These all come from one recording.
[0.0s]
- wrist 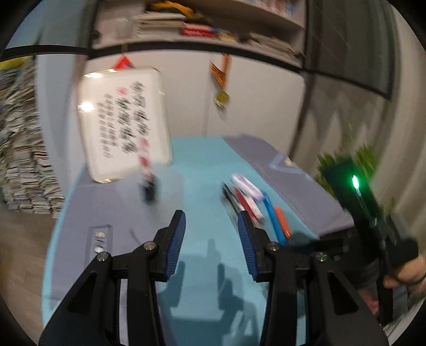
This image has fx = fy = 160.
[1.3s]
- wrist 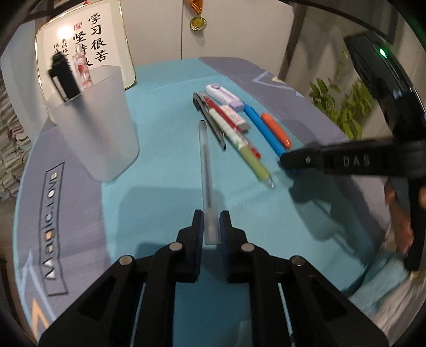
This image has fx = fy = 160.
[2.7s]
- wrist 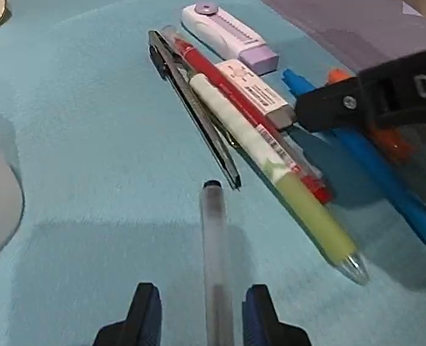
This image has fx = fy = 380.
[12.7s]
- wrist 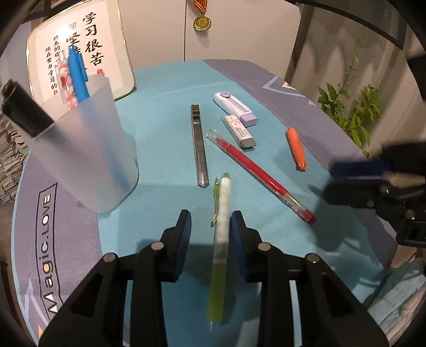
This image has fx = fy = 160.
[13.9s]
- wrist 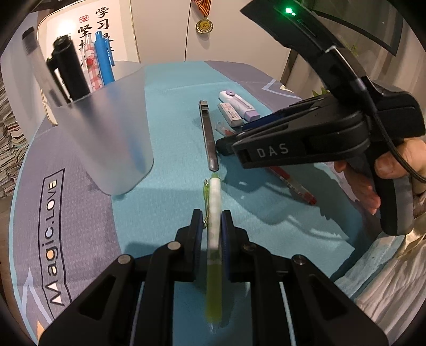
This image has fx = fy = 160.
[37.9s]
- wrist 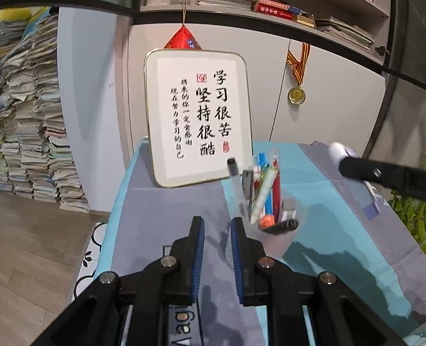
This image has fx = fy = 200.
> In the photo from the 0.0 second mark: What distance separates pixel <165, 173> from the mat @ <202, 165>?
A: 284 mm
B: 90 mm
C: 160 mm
B
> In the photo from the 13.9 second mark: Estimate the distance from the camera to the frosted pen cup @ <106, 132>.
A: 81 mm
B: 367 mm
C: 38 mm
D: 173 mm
A
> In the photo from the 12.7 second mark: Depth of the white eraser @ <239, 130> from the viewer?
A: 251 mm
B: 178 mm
B
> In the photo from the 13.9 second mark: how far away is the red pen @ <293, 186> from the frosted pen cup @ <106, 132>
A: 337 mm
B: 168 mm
B
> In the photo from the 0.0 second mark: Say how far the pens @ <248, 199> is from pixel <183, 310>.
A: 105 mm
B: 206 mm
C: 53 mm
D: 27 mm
B
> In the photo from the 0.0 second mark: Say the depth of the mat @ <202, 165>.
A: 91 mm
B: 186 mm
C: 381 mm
C
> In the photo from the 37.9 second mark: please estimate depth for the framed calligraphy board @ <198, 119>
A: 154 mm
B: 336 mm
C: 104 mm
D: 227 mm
B
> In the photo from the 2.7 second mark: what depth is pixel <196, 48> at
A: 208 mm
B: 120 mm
A
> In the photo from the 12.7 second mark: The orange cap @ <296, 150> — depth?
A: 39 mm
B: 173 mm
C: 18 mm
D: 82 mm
B
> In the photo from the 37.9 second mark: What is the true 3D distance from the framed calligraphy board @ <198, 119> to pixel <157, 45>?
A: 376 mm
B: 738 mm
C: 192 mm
A
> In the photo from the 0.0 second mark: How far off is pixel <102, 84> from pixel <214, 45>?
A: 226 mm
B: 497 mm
B
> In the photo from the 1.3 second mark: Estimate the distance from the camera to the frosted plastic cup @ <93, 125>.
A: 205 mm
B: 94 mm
B
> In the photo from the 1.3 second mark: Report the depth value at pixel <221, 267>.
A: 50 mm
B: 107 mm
B
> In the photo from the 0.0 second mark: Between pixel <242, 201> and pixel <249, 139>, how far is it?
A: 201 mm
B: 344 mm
B
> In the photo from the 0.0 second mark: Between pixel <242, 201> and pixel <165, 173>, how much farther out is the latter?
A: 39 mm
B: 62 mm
B
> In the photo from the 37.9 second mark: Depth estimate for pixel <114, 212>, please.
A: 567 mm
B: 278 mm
B
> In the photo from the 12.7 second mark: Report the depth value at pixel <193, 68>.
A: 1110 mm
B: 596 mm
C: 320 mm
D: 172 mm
C
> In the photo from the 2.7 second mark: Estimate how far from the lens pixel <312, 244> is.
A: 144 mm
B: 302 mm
A
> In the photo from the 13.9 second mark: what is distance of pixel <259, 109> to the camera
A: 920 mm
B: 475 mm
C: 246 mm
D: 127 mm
C
